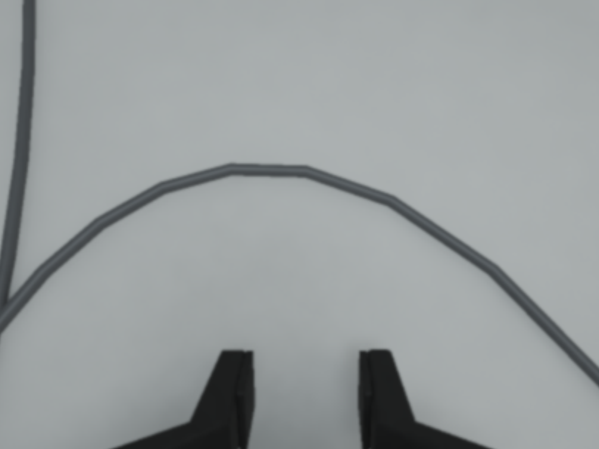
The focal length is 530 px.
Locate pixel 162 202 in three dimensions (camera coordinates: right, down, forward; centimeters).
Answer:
(-3.9, -0.7, 15.6)

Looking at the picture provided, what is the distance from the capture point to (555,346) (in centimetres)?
14.3

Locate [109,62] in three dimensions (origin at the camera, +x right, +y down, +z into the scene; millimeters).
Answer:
(-61, -53, 175)

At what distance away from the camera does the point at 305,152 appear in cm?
16.4

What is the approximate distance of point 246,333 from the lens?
0.465ft

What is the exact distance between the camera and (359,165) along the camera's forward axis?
16.3 centimetres

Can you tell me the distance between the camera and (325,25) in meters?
0.185

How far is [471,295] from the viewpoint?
5.81 inches

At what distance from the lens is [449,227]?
0.156 m

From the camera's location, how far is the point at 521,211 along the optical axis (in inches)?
6.24

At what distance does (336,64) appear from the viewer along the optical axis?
7.02 inches
